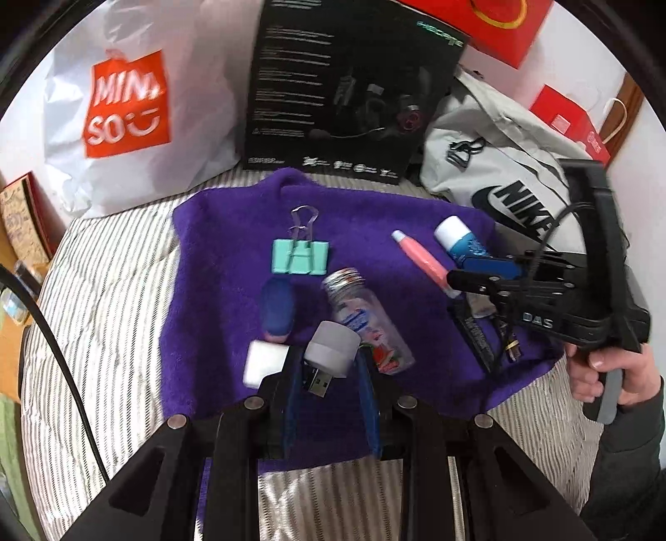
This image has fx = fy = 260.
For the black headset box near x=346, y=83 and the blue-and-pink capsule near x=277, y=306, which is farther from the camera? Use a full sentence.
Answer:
Of the two, the black headset box near x=346, y=83 and the blue-and-pink capsule near x=277, y=306, the farther is the black headset box.
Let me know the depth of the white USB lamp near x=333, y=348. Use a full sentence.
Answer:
The white USB lamp near x=333, y=348 appears at a camera distance of 11.1cm.
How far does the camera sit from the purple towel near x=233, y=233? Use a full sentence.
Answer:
From the viewpoint of this photo, the purple towel near x=233, y=233 is 19.7cm away.
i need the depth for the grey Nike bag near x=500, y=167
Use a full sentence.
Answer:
Measured from the camera, the grey Nike bag near x=500, y=167 is 24.2cm away.
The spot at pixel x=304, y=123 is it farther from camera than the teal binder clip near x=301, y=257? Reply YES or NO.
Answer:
YES.
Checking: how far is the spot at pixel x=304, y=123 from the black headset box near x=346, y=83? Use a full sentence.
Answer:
A straight line from the spot at pixel x=304, y=123 to the black headset box near x=346, y=83 would be 6.3cm long.
